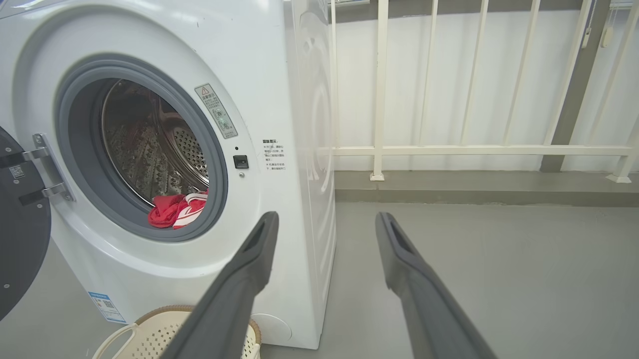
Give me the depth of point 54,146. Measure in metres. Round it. 0.44
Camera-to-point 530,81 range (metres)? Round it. 1.11
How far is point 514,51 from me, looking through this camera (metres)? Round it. 1.04
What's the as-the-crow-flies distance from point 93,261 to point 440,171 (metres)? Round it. 1.48
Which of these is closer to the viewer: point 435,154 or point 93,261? point 93,261
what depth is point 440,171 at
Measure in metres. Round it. 1.36
